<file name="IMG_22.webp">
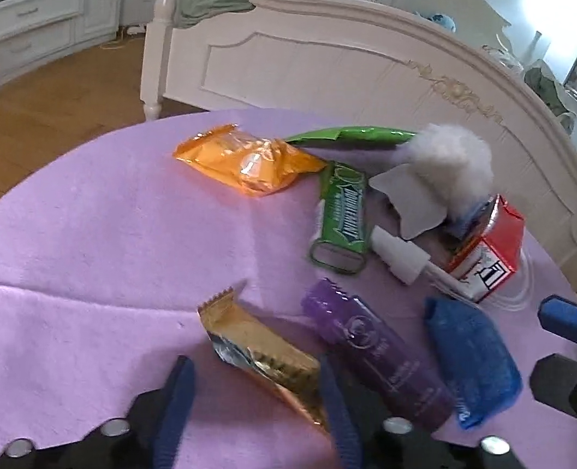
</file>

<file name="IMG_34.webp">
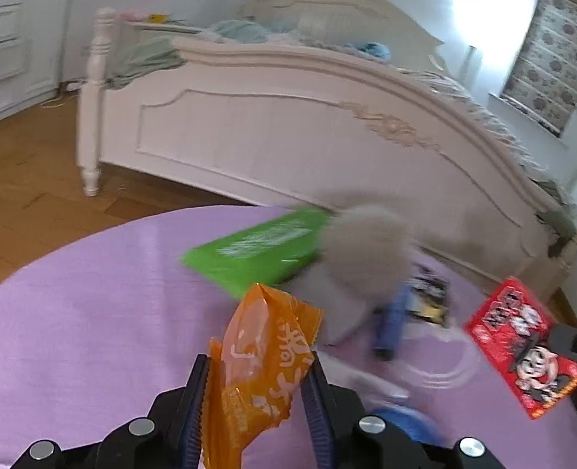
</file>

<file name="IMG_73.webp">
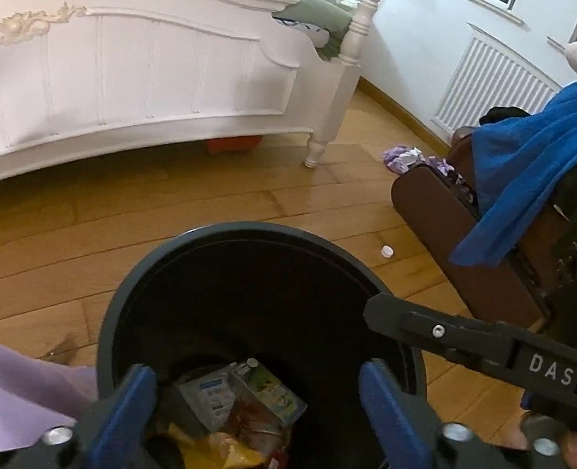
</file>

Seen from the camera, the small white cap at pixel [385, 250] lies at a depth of 1.066 m.
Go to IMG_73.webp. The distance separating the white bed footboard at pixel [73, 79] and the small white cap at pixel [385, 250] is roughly 1.026 m.
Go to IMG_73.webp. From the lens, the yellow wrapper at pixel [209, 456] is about 0.375 m away.
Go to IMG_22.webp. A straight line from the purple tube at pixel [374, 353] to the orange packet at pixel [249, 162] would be 0.121 m long.
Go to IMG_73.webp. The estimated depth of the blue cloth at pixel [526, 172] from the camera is 0.668 m.
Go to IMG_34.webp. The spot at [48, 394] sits 0.119 m from the camera.
